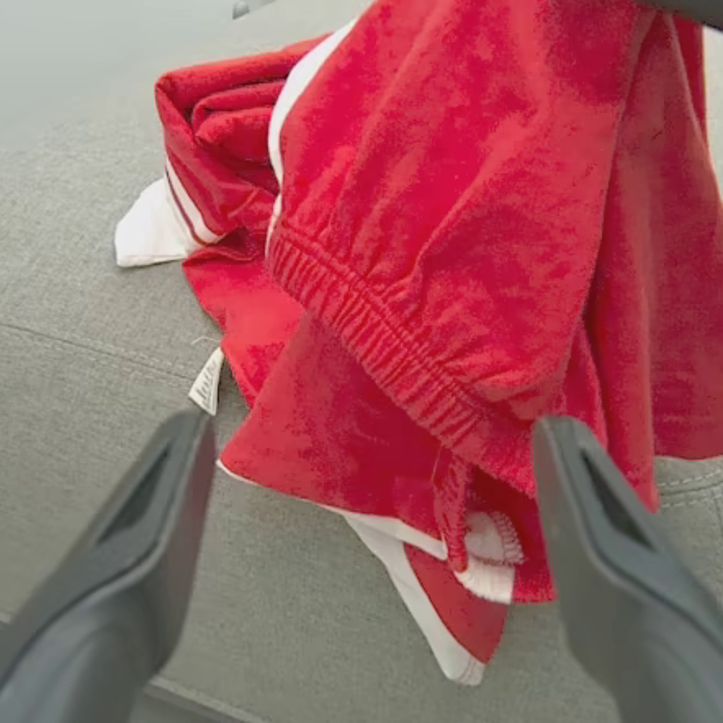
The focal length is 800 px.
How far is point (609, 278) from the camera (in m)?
0.217
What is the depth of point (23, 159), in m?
0.479
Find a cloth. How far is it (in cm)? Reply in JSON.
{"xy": [462, 269], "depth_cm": 21.5}
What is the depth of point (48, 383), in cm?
38.6
